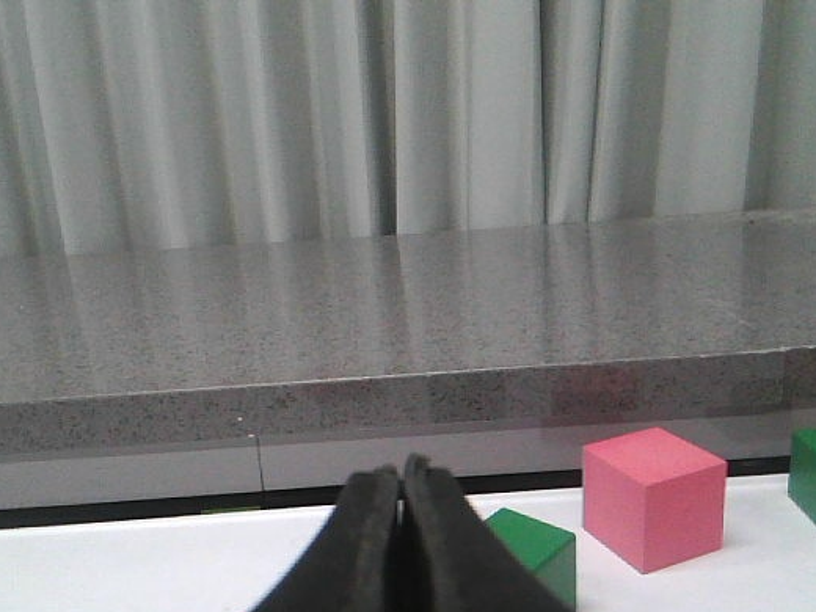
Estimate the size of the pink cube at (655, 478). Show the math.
True size ≈ 8.7 cm
Endpoints: (655, 429), (655, 570)
Size in the image = 570 - 429 = 141 px
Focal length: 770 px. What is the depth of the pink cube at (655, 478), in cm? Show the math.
Distance from the camera = focal length * true size / size in the image = 770 * 8.7 / 141 = 47.5 cm
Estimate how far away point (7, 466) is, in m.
0.555
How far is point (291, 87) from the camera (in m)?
1.105
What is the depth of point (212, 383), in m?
0.543
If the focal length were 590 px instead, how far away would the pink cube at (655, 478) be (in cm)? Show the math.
Distance from the camera = focal length * true size / size in the image = 590 * 8.7 / 141 = 36.4 cm
